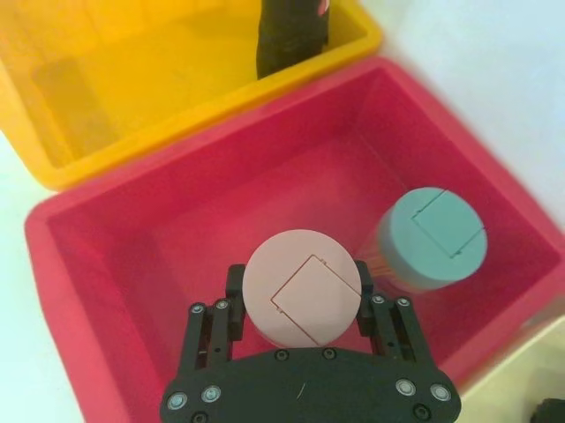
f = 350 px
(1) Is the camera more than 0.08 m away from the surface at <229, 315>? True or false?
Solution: true
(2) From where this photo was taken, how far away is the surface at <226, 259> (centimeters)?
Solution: 23.6 cm
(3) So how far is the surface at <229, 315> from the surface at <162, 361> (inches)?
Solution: 3.7 in
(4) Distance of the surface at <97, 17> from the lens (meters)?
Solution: 0.280 m
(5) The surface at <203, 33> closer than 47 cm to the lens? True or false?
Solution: true
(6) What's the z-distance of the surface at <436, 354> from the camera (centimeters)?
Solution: 17.3 cm
